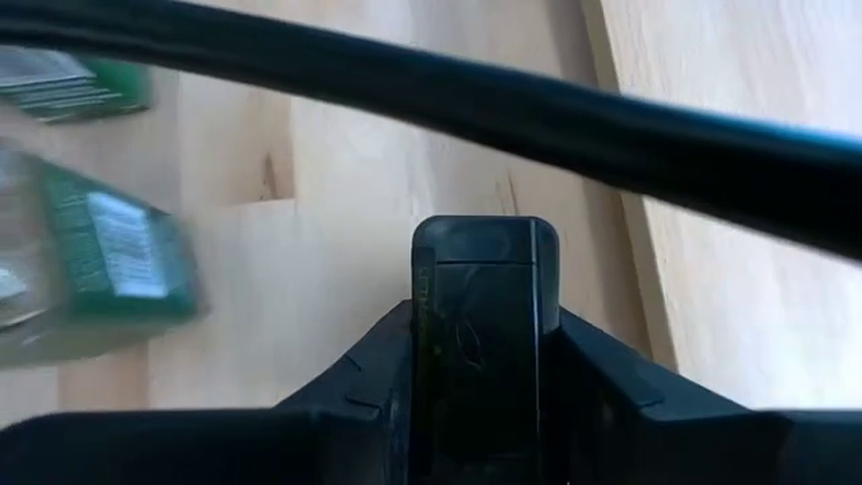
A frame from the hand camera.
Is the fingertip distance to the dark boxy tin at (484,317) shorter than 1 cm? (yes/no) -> no
